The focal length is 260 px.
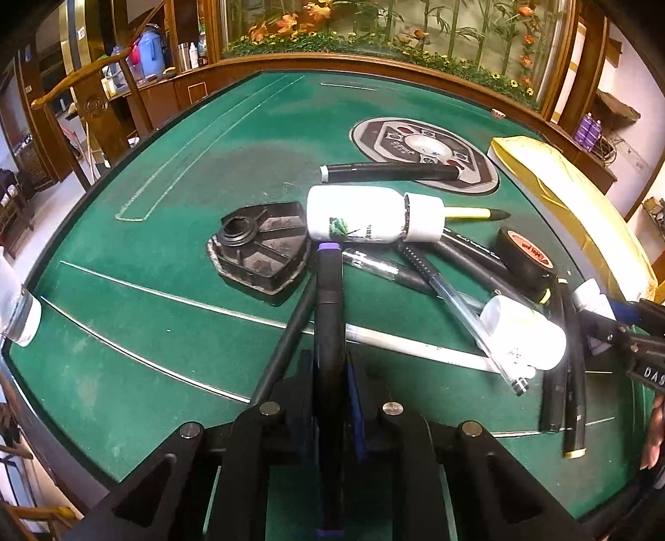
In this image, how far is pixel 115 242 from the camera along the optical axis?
0.568ft

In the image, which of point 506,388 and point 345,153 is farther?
point 345,153

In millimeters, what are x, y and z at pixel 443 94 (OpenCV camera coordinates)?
(283, -452, 509)

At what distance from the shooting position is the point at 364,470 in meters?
0.096

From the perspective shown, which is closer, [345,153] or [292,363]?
[292,363]

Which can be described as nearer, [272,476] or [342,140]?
[272,476]

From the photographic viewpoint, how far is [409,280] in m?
0.155

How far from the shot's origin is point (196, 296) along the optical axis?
148 mm

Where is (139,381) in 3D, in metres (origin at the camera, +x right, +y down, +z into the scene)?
(-0.113, 0.063, 0.111)

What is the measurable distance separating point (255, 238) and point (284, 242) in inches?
0.67

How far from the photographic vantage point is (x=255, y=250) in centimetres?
14.2

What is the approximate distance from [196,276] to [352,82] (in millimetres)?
557

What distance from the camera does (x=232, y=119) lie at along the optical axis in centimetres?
32.0

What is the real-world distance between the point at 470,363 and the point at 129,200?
334 mm

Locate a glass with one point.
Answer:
(12, 301)

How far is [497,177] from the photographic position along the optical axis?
265mm

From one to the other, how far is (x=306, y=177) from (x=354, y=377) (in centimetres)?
18.5

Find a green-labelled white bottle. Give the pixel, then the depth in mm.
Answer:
[356,219], 144 mm

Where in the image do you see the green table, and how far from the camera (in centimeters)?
[161,259], 16.4 centimeters

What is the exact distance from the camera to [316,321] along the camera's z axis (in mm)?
122
